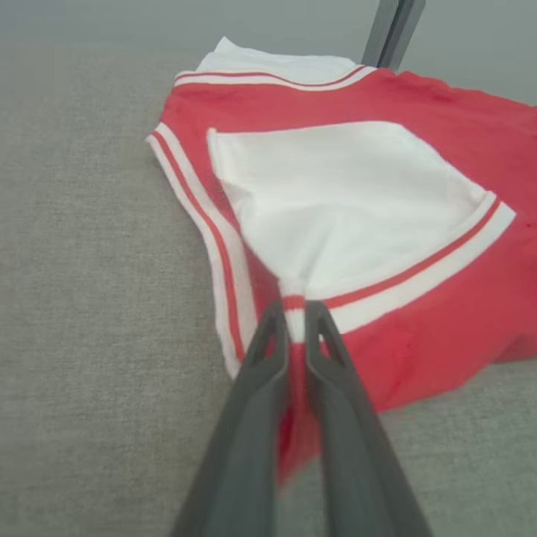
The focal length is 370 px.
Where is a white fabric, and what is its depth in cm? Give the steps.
Pixel: (351, 200)
Endpoints: (235, 215), (493, 201)
Size in pixels = √((493 - 235)² + (215 - 201)²) = 258 px
Real size ≈ 12.6 cm
Depth = focal length · real size / size in pixels = 370 · 12.6 / 258 = 18.1 cm
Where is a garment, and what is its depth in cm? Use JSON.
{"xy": [494, 233], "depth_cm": 17.6}
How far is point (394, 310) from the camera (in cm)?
14.4
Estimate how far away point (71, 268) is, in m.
0.143
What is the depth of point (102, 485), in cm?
10.9
